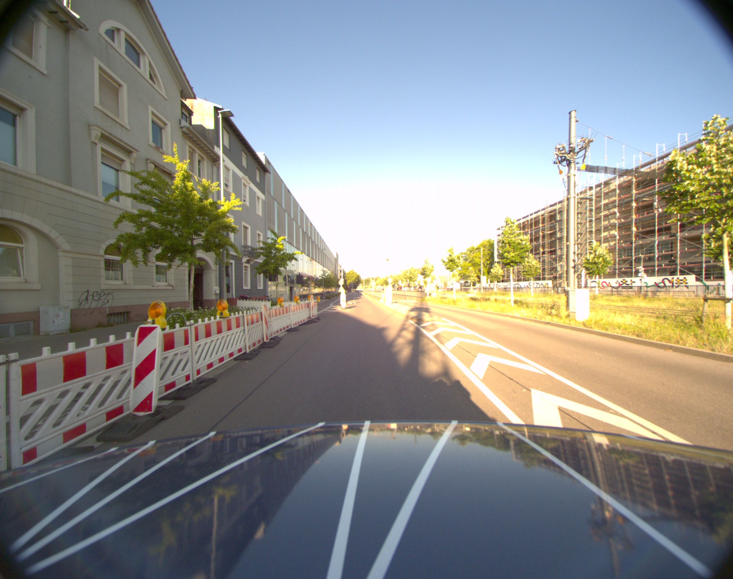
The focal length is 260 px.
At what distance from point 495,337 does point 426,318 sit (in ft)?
16.1

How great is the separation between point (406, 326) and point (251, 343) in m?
6.63

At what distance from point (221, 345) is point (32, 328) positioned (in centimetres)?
837

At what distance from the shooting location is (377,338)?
885 cm

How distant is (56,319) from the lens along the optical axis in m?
8.62

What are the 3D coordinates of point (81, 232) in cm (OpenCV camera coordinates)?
(-1072, -225, 965)

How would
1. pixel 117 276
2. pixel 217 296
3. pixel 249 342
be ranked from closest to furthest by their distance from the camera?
1. pixel 249 342
2. pixel 117 276
3. pixel 217 296

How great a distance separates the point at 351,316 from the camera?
16.3 meters

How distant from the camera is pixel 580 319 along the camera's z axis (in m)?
9.52

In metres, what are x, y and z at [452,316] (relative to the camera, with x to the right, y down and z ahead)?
(4.78, 1.38, 14.54)

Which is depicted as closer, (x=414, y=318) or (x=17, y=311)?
(x=17, y=311)

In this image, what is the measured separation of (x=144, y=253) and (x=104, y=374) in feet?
31.5

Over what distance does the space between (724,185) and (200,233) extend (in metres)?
15.6

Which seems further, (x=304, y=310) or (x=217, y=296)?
(x=217, y=296)

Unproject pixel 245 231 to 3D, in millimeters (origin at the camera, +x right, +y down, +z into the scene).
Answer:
(-11487, -5729, 24237)

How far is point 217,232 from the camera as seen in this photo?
34.6ft

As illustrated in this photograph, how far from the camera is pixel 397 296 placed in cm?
5698

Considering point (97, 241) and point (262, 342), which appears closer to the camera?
point (262, 342)

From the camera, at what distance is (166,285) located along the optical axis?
46.2ft

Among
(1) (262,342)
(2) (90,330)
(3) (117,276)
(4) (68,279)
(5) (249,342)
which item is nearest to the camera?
(5) (249,342)

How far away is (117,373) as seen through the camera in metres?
3.01

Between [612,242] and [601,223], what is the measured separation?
429 centimetres

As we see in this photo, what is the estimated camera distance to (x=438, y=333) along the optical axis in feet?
30.6
